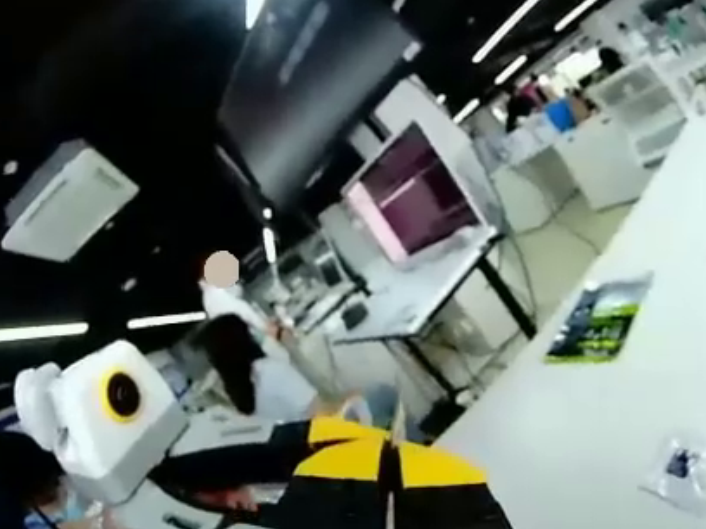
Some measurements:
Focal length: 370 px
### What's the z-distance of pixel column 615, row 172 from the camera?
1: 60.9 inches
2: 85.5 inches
2

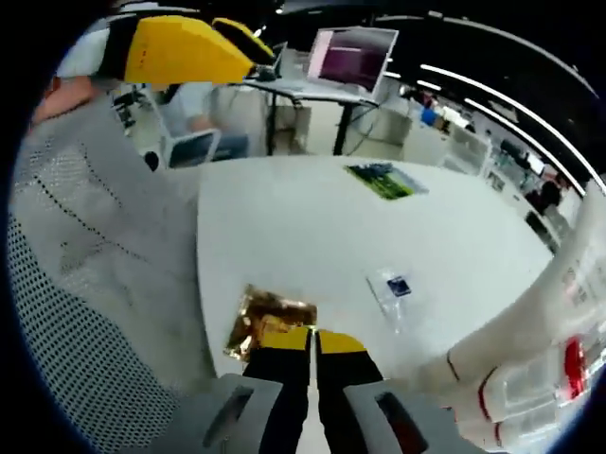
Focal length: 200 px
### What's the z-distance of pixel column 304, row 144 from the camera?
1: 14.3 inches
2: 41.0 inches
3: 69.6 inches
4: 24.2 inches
3

